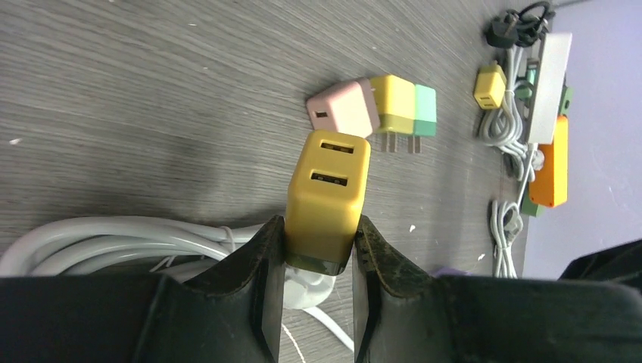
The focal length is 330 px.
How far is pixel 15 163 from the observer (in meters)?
0.125

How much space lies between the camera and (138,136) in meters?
0.155

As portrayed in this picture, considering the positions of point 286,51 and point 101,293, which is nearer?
point 101,293

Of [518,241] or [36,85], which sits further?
[518,241]

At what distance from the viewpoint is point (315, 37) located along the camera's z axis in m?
0.230

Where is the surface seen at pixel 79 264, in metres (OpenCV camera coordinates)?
(-0.103, 0.035, 0.139)

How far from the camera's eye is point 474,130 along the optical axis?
0.448 meters

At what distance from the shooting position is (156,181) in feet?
0.533

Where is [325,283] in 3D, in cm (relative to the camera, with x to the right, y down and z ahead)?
(0.3, 5.9, 19.4)

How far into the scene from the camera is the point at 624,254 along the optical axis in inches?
10.67

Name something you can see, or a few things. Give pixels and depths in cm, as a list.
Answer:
- yellow plug (327,197): 10.5 cm

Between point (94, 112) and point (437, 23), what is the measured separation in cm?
33.9

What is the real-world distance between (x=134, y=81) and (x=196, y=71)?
0.105 feet

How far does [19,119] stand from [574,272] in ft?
1.370

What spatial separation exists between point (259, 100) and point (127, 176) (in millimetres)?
86

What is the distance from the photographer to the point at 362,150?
120 millimetres

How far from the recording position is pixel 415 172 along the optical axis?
0.342 m

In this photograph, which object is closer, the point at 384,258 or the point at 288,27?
the point at 384,258
